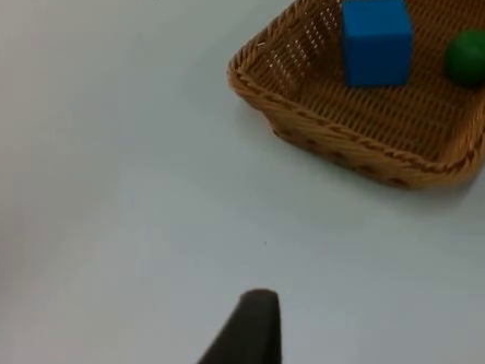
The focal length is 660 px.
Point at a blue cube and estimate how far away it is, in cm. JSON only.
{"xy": [377, 26], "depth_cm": 50.3}
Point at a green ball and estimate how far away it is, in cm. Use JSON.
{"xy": [474, 55], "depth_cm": 51.6}
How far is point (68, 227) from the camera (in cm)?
46.8
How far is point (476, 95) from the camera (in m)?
0.529
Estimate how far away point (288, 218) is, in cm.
47.2
